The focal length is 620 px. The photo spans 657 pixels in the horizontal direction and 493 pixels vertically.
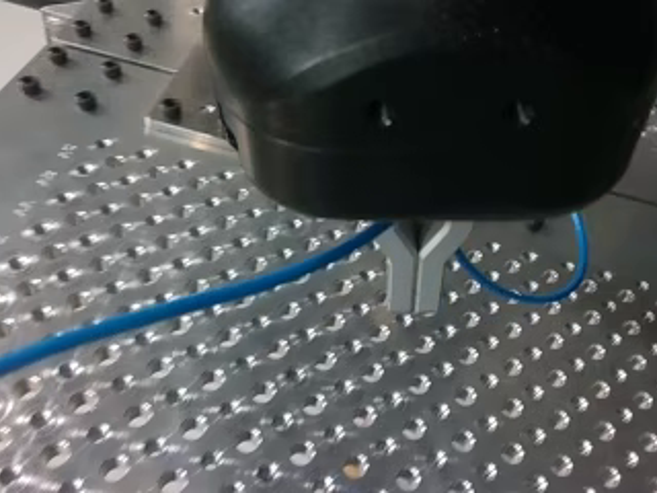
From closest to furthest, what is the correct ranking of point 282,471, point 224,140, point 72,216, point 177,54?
point 282,471 → point 72,216 → point 224,140 → point 177,54

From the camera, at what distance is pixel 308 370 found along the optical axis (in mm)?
249

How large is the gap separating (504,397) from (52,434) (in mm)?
171

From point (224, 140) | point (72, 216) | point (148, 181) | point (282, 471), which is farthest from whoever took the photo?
point (224, 140)

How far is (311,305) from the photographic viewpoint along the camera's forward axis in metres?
0.27

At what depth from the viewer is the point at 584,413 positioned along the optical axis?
255mm

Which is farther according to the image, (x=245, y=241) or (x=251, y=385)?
(x=245, y=241)

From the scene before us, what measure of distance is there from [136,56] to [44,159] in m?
0.10

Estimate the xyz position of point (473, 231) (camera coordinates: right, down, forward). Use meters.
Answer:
(0.075, -0.008, 0.319)

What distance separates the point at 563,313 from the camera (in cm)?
29.1

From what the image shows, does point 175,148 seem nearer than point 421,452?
No

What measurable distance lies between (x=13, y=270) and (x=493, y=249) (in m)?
0.22

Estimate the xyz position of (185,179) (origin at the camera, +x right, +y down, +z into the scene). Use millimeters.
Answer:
(-69, -32, 309)

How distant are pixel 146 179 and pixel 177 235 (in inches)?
1.50

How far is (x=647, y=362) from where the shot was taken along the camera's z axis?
27.8 cm

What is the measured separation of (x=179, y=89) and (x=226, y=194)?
7.8 cm

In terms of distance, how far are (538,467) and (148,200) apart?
0.676 ft

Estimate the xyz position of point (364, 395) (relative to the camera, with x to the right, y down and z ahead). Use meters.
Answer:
(0.014, 0.059, 0.245)

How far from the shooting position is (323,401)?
24.1 cm

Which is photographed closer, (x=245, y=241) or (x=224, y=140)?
(x=245, y=241)

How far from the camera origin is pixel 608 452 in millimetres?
245

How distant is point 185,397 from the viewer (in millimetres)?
234

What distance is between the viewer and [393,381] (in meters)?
0.25
